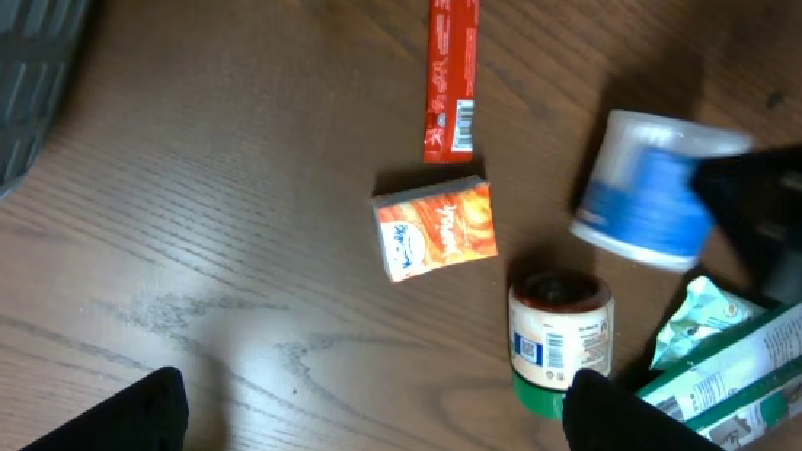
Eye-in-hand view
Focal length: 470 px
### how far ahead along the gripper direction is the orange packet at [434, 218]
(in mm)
~195 mm.

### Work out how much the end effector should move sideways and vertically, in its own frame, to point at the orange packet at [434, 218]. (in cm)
3.9 cm right and 5.1 cm down.

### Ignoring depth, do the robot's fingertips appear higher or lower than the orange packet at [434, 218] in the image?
Lower.

